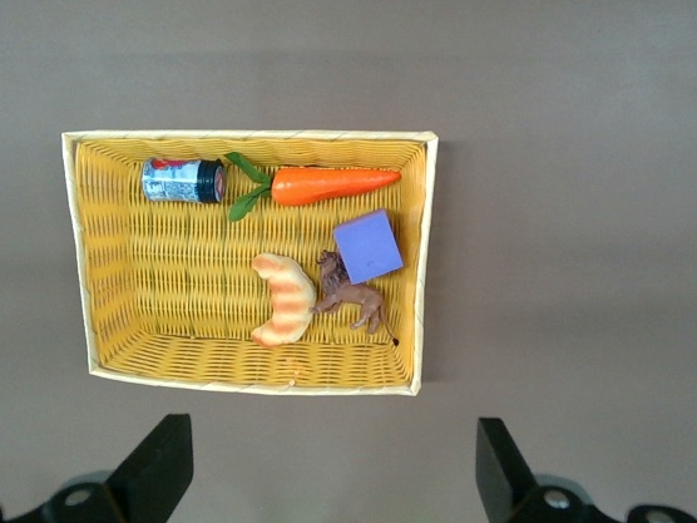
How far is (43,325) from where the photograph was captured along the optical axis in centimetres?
63.9

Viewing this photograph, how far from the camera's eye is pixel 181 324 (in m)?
0.622

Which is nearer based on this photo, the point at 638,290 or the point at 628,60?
the point at 628,60

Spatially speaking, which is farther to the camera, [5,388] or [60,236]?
[5,388]

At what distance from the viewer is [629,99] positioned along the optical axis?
19.97 inches

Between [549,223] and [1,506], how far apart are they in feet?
2.711

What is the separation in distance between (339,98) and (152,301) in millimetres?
340

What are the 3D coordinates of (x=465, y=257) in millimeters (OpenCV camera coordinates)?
(138, -5, 563)

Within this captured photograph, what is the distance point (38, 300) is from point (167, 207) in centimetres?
21.6

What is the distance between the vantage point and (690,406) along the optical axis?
575 millimetres

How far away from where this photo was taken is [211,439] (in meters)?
0.651

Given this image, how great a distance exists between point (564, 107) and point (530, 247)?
0.524 feet

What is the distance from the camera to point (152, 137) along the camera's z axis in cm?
49.8

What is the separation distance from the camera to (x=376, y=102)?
53.5cm

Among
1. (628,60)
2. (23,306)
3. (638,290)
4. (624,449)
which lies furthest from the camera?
(23,306)

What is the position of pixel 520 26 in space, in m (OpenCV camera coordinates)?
(0.185, -0.251, 0.503)

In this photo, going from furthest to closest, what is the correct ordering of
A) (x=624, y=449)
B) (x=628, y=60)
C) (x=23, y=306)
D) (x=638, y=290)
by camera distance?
(x=23, y=306)
(x=624, y=449)
(x=638, y=290)
(x=628, y=60)

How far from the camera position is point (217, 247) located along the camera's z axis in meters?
0.593

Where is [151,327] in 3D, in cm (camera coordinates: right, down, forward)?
(-25.0, 8.4, 62.8)

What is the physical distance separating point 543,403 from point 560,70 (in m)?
0.392

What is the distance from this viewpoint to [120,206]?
587mm

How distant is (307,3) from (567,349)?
1.632 ft

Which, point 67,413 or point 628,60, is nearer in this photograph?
point 628,60
